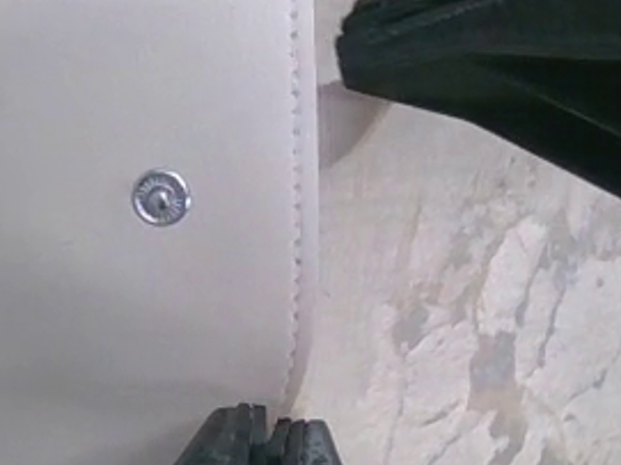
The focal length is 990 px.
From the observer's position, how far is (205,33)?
0.155m

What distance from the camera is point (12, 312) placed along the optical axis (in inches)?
6.38

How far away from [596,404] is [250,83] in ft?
0.830

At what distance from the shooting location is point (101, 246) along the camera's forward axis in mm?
160

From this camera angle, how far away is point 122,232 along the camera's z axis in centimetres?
15.9

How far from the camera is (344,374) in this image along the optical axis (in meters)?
0.266

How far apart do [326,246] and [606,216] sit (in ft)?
0.468

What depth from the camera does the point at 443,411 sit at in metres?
0.298

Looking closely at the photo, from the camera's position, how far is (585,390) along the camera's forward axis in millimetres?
356

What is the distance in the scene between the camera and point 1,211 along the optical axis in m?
0.160

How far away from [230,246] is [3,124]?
4.1cm

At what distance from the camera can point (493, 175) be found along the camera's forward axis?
12.01 inches

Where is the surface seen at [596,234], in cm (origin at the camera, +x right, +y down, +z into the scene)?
(10.2, 0.1, 35.2)

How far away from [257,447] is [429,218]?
17.1 cm

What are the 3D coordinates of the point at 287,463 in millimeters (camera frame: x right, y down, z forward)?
(-3, 27, 115)

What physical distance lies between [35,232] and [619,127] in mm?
104

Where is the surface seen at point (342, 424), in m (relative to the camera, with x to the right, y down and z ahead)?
(0.009, 0.052, 0.266)
